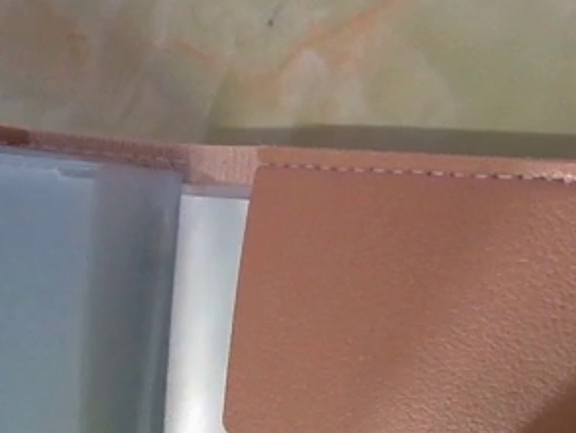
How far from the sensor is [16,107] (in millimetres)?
185

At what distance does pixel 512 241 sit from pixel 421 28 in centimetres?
3.4

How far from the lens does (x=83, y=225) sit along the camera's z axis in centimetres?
12.7

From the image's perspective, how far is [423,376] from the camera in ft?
0.308

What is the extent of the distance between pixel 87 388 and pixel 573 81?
0.288 feet

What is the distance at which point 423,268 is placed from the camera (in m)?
0.096

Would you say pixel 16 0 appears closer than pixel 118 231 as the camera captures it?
No

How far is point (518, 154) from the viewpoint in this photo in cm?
9.2

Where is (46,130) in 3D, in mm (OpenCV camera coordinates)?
(-51, -18, 174)

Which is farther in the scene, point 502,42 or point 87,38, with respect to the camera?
point 87,38

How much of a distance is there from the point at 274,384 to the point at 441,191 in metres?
0.038

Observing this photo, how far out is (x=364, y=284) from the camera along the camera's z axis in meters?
0.102

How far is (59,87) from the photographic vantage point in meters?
0.172

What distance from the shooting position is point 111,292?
0.129 m

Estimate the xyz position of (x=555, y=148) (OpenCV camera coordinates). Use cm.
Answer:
(3.2, -0.8, 8.9)

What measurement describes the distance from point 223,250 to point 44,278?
0.093 ft

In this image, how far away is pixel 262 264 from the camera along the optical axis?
11.5 cm

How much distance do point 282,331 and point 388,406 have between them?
0.069 feet

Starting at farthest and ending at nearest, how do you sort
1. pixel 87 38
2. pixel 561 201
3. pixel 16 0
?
pixel 16 0 > pixel 87 38 > pixel 561 201

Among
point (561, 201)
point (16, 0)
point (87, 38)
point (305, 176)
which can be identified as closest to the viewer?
point (561, 201)

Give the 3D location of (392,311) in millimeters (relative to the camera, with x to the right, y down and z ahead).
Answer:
(14, 12, 98)

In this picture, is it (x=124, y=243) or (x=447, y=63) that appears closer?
(x=447, y=63)

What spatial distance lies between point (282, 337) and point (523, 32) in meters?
0.053
